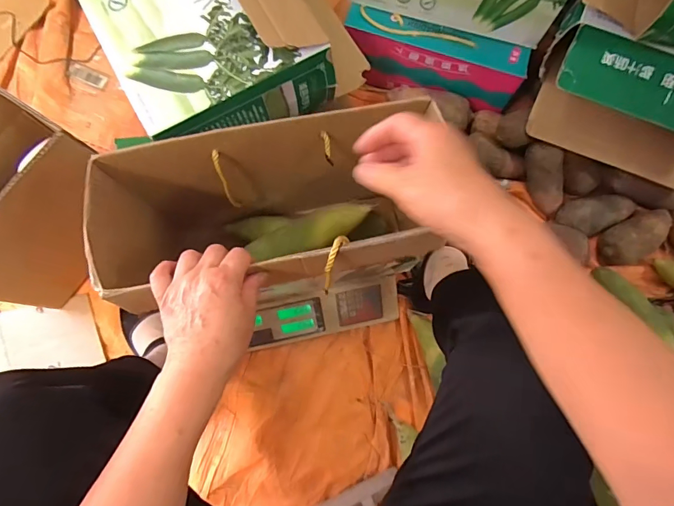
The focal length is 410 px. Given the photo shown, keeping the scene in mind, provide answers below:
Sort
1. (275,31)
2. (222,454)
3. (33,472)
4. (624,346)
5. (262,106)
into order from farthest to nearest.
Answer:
1. (222,454)
2. (262,106)
3. (275,31)
4. (33,472)
5. (624,346)

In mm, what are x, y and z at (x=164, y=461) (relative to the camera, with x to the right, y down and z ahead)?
(-123, 148, 291)

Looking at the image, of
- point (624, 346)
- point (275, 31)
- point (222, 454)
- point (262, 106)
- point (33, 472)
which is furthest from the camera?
point (222, 454)

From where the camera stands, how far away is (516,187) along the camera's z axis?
2.620 ft

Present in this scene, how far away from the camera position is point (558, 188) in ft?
2.52

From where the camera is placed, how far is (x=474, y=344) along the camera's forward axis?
369mm

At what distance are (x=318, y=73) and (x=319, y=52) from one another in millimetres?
45

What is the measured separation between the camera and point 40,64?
0.84 meters

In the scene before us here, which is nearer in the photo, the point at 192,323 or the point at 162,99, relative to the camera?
the point at 192,323

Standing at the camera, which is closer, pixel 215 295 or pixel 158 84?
pixel 215 295

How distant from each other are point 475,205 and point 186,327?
24.4cm

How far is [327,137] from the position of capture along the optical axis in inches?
18.09

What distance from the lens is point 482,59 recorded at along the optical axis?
73.3 centimetres

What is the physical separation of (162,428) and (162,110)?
407 mm

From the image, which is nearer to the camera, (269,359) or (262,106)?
(262,106)

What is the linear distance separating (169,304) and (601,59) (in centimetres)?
67.3

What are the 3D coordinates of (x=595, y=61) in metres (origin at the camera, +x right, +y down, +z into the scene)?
(0.380, -0.281, 0.602)

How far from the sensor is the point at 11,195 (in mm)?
519

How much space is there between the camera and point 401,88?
80.8cm

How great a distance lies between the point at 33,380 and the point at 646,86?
818mm

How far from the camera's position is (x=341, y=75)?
70.7cm

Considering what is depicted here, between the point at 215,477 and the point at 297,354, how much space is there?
23.1 centimetres

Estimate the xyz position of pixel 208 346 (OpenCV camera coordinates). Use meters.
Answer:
(-0.102, 0.075, 0.327)
